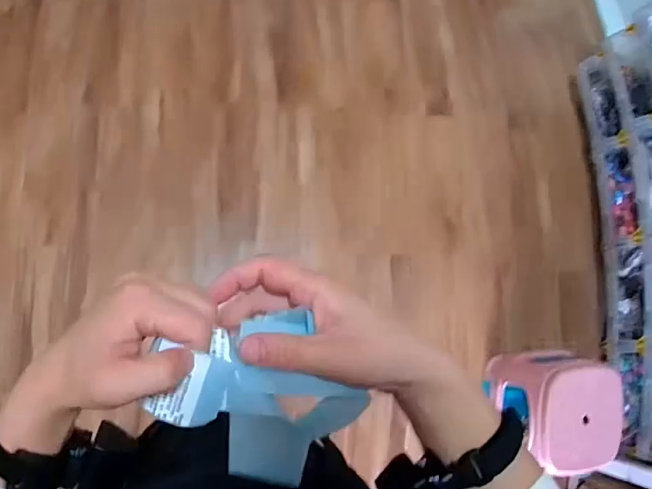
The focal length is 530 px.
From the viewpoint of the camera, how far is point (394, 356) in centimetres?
29.7

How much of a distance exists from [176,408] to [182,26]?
137.5cm

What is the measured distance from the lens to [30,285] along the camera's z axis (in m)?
1.228

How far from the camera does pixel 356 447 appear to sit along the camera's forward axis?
1240 millimetres

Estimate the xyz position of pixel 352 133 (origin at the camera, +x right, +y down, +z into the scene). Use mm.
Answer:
(82, -297, 1416)

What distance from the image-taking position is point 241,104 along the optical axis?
1.398m

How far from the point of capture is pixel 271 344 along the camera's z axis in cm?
28.6

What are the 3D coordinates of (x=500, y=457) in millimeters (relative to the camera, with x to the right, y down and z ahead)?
(124, 132, 322)

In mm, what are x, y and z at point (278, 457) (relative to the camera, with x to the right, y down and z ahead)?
(-27, 134, 318)

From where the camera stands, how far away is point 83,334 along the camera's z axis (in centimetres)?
26.1

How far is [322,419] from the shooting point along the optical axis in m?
0.320

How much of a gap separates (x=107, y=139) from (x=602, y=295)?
143.0 cm

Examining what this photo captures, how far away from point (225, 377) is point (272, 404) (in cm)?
4.2

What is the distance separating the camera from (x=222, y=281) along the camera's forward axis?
316mm

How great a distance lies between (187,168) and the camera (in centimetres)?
133.9
